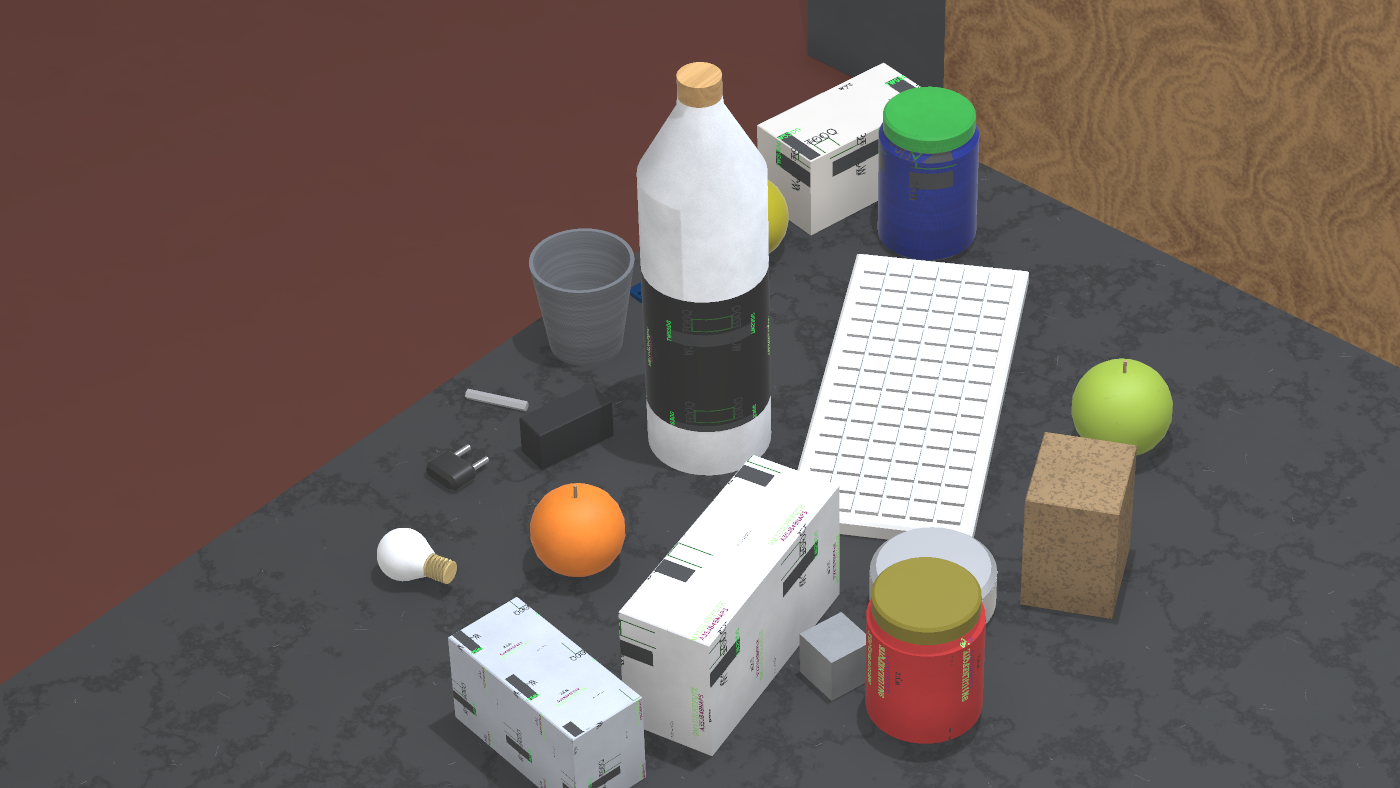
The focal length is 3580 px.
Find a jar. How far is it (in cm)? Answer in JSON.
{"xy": [928, 174], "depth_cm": 264.6}
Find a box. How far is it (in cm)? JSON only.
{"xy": [830, 148], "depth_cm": 269.9}
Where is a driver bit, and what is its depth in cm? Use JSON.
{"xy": [496, 400], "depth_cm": 258.3}
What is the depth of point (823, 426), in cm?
253.4
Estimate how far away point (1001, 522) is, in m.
2.477
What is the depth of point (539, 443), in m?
2.514
